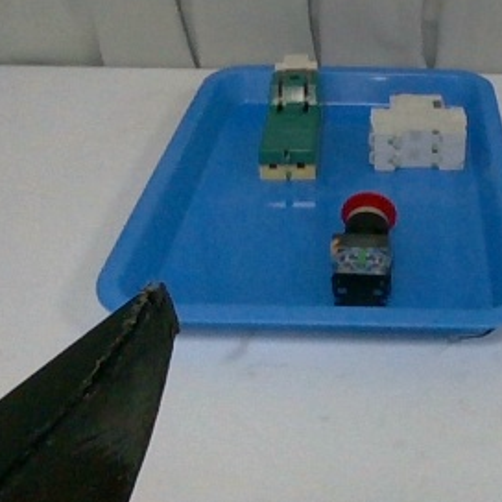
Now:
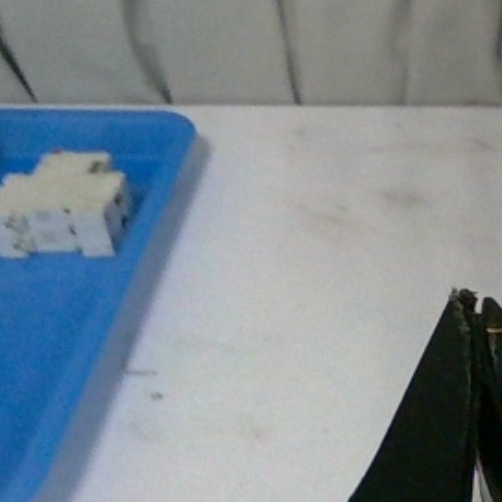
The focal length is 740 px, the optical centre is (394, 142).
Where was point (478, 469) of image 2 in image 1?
on the gripper
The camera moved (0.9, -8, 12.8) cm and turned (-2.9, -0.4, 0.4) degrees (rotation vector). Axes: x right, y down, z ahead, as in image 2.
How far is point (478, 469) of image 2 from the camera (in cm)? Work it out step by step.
Same point in image 1: it moves with the camera, so can't triangulate
Estimated depth ≈ 8.4 cm
